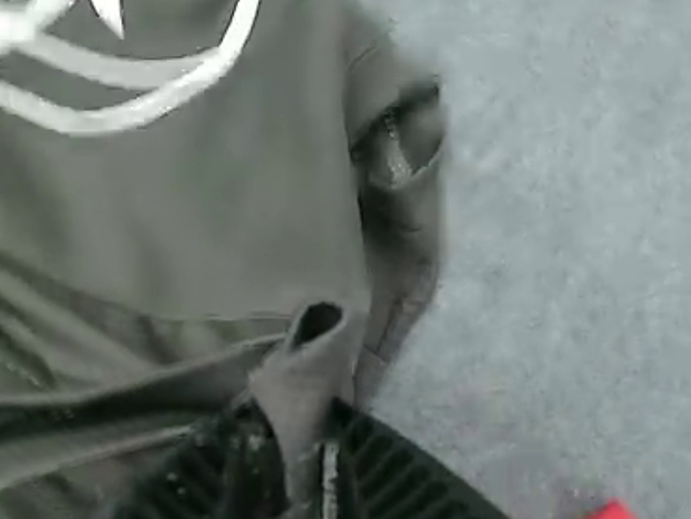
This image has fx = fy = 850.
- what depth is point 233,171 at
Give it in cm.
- around 25.6cm
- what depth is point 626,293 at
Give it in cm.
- around 30.9cm
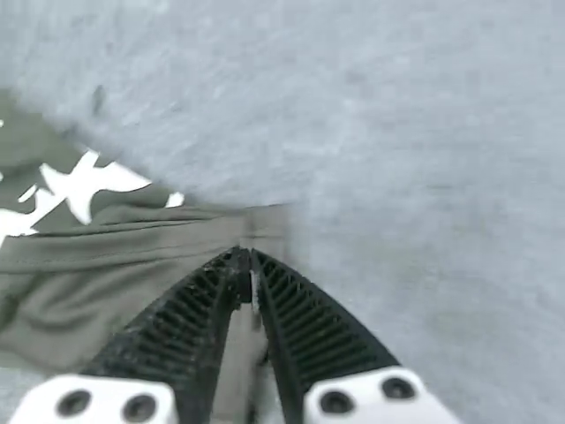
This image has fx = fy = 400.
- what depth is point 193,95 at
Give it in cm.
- around 22.8cm
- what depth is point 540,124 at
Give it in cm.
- around 28.1cm
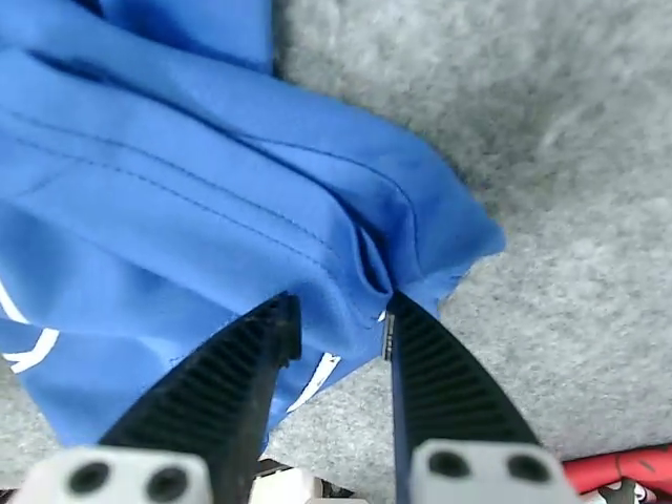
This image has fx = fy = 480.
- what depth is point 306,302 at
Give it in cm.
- around 14.1cm
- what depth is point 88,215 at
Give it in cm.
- around 12.4cm
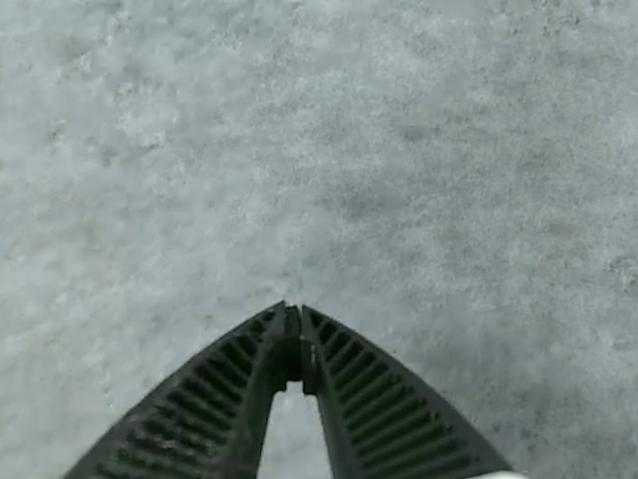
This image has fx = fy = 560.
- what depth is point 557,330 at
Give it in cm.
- around 17.5cm
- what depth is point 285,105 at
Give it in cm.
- around 18.3cm
